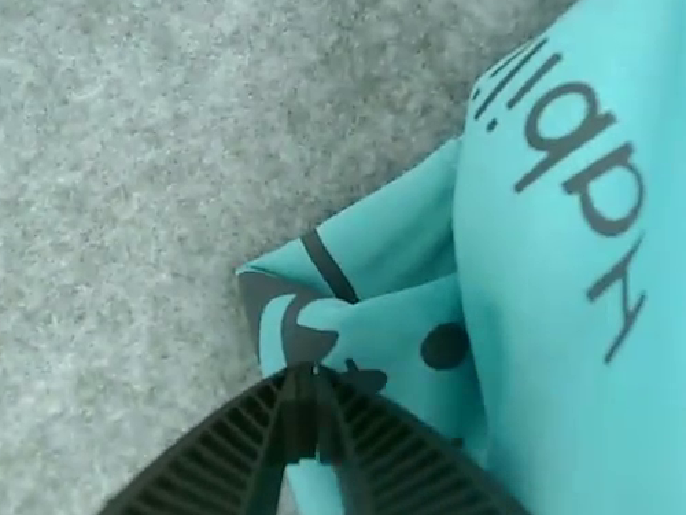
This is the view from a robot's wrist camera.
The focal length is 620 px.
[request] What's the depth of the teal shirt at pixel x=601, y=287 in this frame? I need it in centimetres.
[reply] approximately 10.3 cm
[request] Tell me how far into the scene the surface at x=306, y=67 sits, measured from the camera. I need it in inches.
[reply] approximately 6.4 in
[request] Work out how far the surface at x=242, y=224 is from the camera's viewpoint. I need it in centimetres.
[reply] approximately 15.9 cm
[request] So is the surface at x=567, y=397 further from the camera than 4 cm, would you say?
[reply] yes
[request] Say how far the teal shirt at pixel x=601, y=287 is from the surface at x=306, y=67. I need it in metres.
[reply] approximately 0.096 m
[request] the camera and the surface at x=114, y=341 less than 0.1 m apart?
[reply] no
